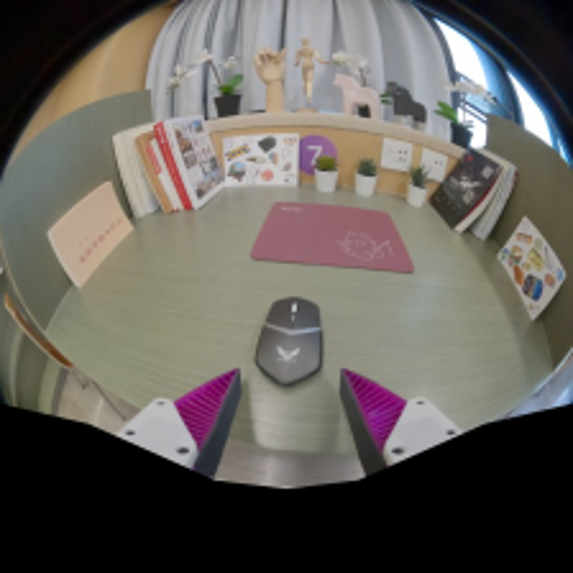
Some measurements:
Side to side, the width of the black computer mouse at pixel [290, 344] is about 5.9 cm.
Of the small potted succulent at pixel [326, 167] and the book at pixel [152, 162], the book is taller.
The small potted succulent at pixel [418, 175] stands 10.5 cm high.
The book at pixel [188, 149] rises 22.4 cm from the work surface.
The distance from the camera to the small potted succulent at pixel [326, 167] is 50.5 cm.
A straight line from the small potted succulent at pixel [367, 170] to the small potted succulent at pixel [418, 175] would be 14.5 cm long.
